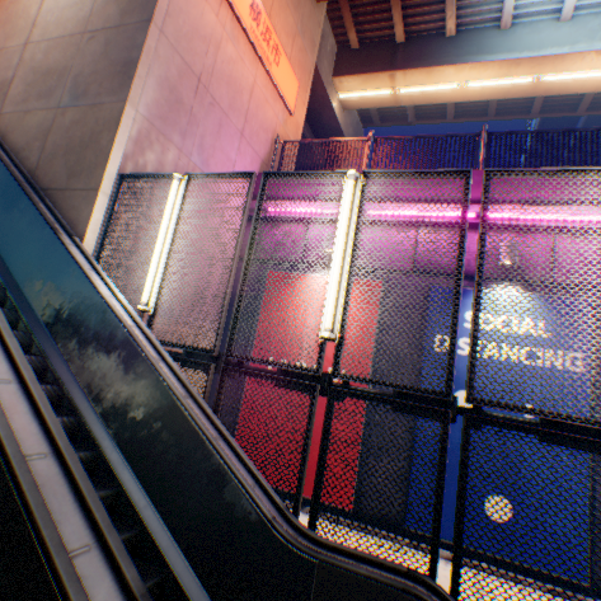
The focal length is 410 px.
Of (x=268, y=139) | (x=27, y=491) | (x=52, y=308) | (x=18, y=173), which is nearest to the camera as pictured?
(x=27, y=491)

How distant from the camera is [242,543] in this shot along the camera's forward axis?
353cm

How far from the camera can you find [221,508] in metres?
3.64

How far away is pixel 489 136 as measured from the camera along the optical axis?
8965 mm

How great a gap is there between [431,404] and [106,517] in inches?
115

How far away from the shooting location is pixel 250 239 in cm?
497

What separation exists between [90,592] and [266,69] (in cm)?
1055

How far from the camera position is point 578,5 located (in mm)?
12685

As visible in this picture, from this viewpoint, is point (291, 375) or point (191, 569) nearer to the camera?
point (191, 569)

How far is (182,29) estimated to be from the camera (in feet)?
22.5

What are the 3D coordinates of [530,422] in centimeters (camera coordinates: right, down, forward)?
(205, 107, 380)

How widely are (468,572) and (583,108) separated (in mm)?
18764

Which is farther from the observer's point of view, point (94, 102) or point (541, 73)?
point (541, 73)

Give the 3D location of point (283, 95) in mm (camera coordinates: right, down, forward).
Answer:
(-466, -5635, 10743)

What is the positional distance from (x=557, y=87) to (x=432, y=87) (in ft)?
13.9

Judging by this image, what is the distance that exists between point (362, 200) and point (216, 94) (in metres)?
5.24

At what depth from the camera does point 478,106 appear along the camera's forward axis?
1850 centimetres

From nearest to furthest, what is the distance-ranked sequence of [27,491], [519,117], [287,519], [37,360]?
[27,491] → [287,519] → [37,360] → [519,117]

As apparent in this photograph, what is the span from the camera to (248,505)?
11.7 feet

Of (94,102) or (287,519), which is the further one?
(94,102)

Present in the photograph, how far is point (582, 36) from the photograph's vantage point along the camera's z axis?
12.8m

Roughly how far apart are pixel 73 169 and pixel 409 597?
662cm

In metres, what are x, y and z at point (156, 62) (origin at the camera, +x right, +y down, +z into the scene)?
(-2.39, -3.95, 6.39)
